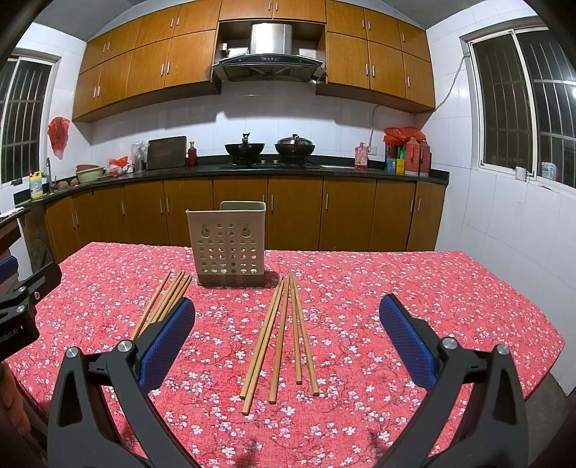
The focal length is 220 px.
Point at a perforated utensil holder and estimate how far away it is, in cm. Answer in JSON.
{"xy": [226, 239], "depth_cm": 36.3}
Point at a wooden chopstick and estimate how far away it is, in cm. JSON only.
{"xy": [298, 304], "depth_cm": 34.6}
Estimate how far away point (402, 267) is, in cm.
48.4
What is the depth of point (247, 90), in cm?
172.7
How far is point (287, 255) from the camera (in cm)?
52.7
